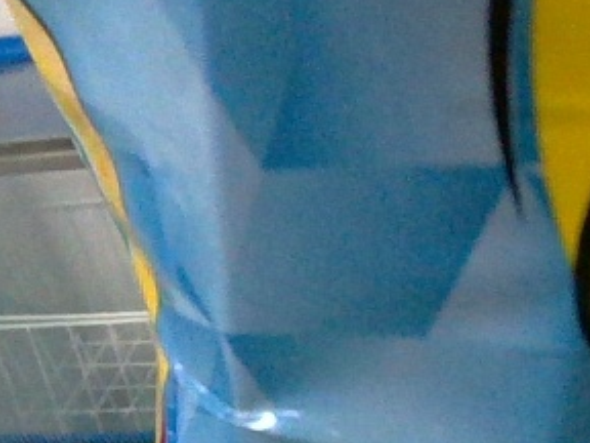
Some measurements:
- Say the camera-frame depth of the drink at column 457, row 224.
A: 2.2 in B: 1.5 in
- A
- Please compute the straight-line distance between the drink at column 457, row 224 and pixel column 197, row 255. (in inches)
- 0.7 in.
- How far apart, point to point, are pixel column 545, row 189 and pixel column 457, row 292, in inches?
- 0.4 in.
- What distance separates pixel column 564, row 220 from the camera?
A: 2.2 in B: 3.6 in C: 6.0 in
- A
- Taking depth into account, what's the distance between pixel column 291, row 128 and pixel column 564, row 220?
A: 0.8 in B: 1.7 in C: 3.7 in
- A
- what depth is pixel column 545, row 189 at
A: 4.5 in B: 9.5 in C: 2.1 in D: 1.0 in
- C
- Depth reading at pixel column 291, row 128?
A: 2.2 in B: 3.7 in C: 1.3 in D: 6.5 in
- A
